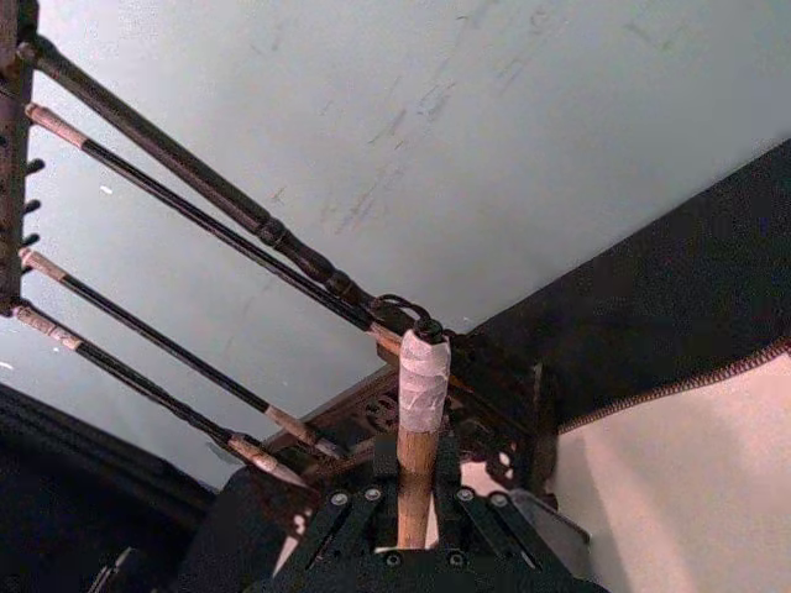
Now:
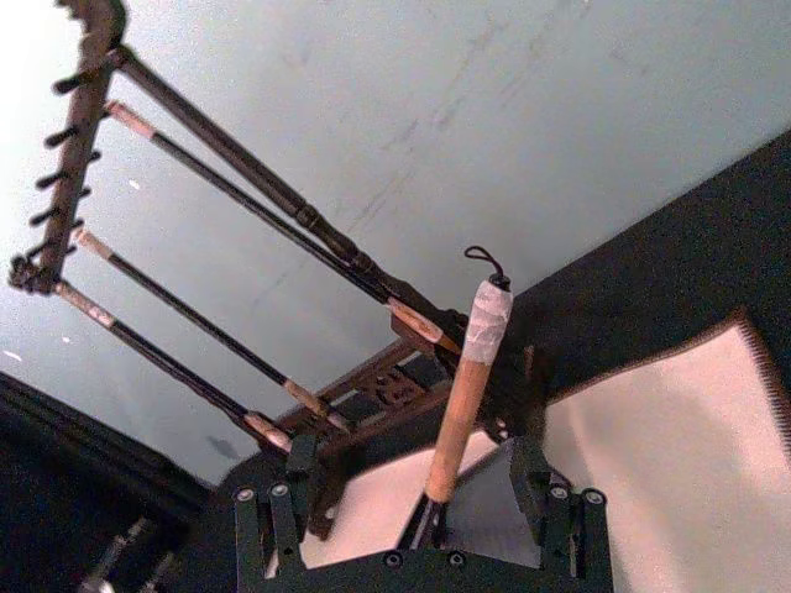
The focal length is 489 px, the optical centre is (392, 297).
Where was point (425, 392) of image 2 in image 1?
hidden
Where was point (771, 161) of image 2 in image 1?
out of view
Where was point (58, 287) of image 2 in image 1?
[15, 310]
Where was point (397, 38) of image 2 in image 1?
[377, 17]
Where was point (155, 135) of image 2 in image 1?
[85, 143]
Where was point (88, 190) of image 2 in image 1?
[37, 204]
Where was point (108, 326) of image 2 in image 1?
[73, 349]
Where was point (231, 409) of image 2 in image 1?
[214, 434]
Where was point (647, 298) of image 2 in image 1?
[672, 309]
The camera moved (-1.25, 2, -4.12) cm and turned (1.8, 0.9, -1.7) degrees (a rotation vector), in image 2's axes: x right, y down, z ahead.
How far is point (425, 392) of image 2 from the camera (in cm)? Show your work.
In image 1: hidden, so can't triangulate
Estimated depth ~ 35.3 cm
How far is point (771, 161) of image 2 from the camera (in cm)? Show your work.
In image 1: out of view, so can't triangulate
Estimated depth ~ 31.1 cm
